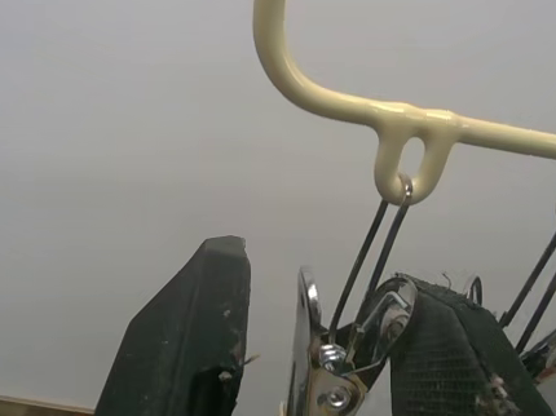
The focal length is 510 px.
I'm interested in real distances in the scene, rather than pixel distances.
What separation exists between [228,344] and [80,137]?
0.621m

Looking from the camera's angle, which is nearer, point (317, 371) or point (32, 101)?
point (317, 371)

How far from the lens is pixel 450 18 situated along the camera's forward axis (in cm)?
59.9

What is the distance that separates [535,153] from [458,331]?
0.071 m

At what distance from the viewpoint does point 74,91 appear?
0.610m

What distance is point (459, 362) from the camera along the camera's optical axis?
0.072 metres

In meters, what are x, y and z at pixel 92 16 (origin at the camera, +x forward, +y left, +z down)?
(0.579, 0.207, -0.213)

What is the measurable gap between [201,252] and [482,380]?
0.160 ft

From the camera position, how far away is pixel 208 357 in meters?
0.063

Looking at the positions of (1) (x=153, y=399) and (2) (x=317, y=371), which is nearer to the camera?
(1) (x=153, y=399)

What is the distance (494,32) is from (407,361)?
2.021 ft

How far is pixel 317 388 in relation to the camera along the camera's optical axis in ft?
0.354

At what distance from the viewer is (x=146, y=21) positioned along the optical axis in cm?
58.5

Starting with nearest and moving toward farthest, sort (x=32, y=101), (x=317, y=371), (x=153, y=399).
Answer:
(x=153, y=399), (x=317, y=371), (x=32, y=101)

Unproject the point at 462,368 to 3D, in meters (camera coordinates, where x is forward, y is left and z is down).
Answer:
(0.071, -0.026, 0.023)

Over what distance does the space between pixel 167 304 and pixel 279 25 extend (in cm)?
6.9

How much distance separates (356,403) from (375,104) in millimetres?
66

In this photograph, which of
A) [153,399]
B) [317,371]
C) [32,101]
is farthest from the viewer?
[32,101]

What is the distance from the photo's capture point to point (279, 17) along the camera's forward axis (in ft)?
0.364

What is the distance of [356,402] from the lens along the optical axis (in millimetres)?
109

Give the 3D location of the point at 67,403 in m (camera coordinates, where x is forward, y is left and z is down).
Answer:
(0.786, 0.337, 0.313)

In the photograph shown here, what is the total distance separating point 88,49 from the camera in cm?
59.4
